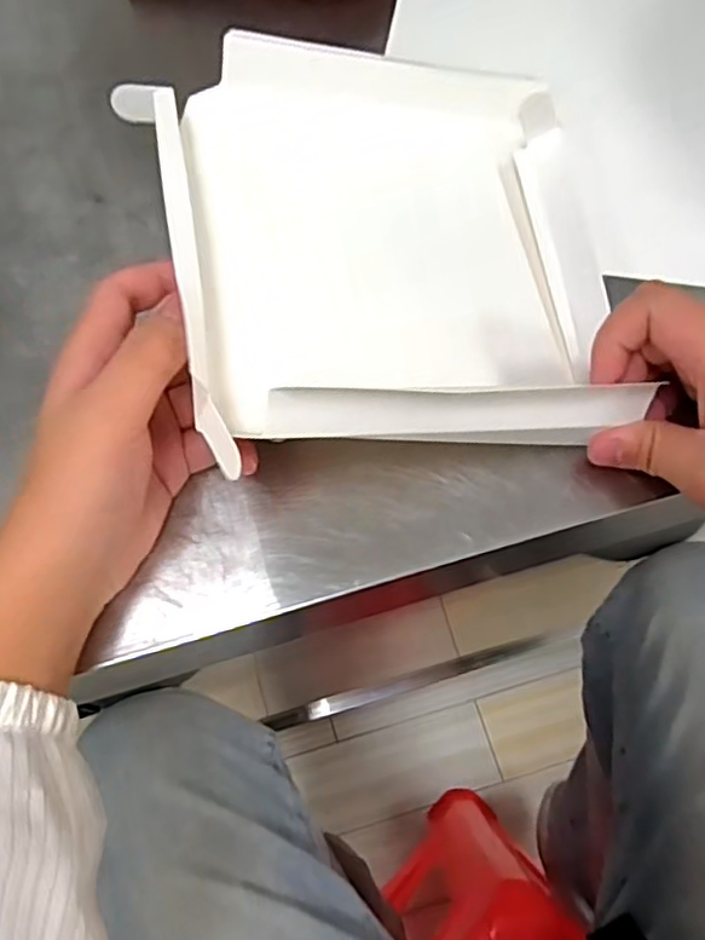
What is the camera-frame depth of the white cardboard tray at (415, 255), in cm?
33.0
